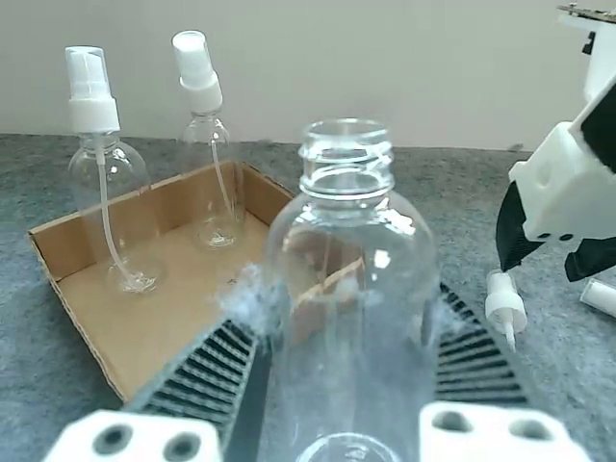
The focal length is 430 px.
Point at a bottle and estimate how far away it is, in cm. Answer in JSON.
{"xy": [108, 172], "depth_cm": 23.8}
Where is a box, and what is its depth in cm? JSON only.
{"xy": [133, 332], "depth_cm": 25.9}
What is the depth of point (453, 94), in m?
0.432
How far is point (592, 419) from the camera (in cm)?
22.5
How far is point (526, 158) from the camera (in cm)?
45.0
